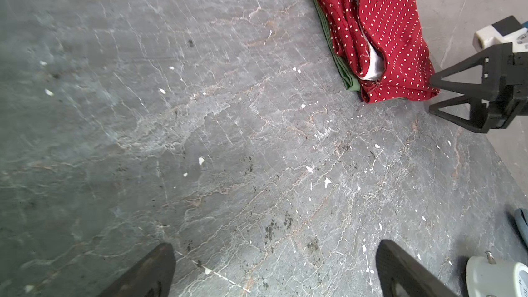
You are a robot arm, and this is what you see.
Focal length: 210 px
how far is the red polka-dot skirt off the gripper line vertically in the hand cam Answer: Up by 10.9 centimeters.
Sideways adjustment for the clock? Answer: Right by 24.9 centimeters.
Relative to where the hand is now, is the red polka-dot skirt left or right? Answer: Right.
Gripper frame: the clock's up/down offset from the tool axis? Answer: Down by 15.4 centimeters.
Compute the distance along the gripper's forward axis from the finger tips to the red polka-dot skirt. Answer: 30.7 centimeters.
